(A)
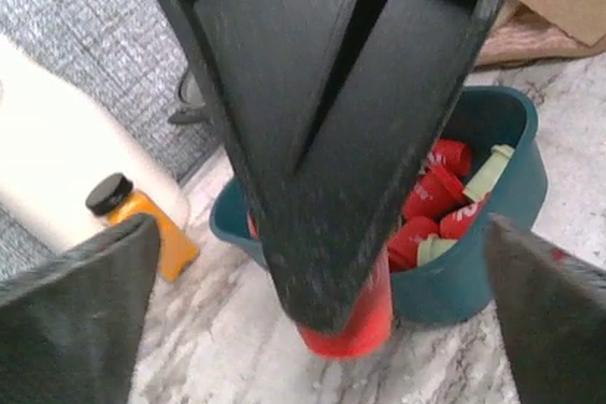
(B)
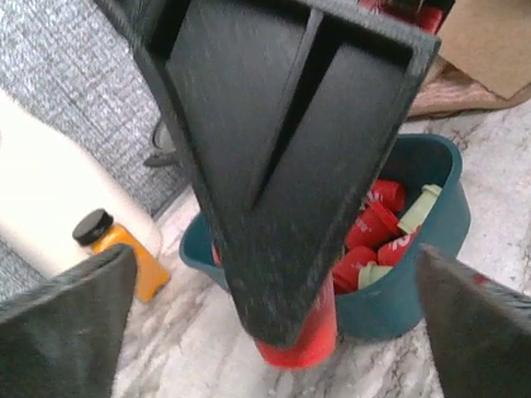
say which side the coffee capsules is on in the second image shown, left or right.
Right.
